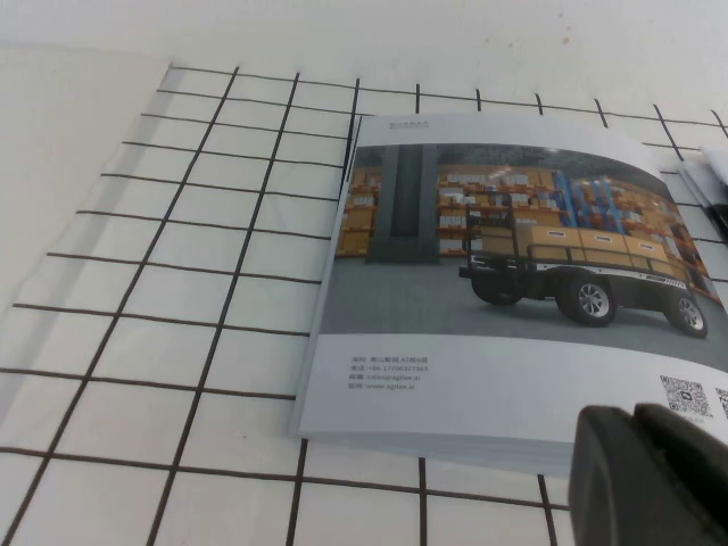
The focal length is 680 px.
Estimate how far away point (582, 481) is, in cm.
10.8
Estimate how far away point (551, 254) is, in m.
0.351
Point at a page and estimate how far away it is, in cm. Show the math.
Pixel: (516, 283)
Edge pixels: (328, 275), (711, 283)
Apparent span = √((711 − 328)² + (283 − 275)²) = 383 px
Real span ≈ 19.4 cm
Depth = focal length × real span / apparent span = 680 × 19.4 / 383 = 34.4 cm
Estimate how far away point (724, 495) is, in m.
0.084
